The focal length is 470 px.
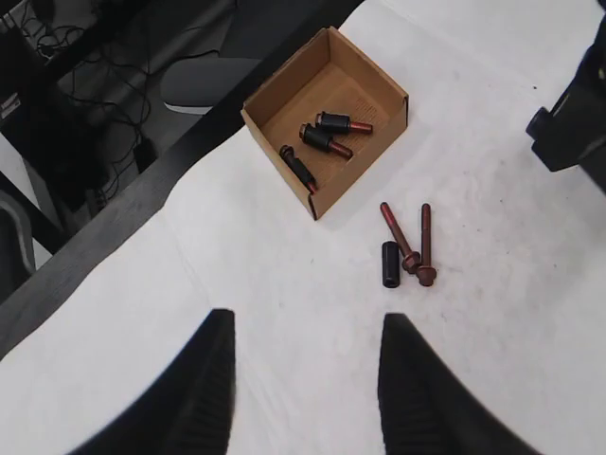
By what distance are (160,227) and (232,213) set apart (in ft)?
0.290

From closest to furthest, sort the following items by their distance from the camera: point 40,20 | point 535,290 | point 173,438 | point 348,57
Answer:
point 173,438, point 535,290, point 348,57, point 40,20

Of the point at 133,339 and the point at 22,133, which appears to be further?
the point at 22,133

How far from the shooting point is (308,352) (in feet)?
1.396

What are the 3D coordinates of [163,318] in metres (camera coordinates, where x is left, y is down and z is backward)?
(0.144, 0.114, -0.481)

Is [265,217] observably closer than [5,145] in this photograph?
Yes

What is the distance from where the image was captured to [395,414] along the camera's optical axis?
0.101 meters

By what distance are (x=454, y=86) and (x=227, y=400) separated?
1.653ft

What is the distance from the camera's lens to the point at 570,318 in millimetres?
384

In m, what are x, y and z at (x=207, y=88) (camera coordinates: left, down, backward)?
(0.143, -0.176, -0.696)

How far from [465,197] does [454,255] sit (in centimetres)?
6.4

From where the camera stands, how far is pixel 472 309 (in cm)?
40.8

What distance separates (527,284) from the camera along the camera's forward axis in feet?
1.331

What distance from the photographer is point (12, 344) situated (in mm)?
513

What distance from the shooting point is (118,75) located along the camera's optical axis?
1772mm

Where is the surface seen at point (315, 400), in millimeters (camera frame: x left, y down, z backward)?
(-10, 166, -403)

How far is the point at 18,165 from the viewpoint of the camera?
4.496ft

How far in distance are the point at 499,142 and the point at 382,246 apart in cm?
16.7

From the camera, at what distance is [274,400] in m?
0.412

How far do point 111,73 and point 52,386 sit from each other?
155.5 centimetres

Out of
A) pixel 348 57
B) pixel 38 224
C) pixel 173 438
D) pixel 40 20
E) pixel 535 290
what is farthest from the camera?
pixel 40 20

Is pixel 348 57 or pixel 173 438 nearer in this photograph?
pixel 173 438

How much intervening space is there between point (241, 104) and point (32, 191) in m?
1.098
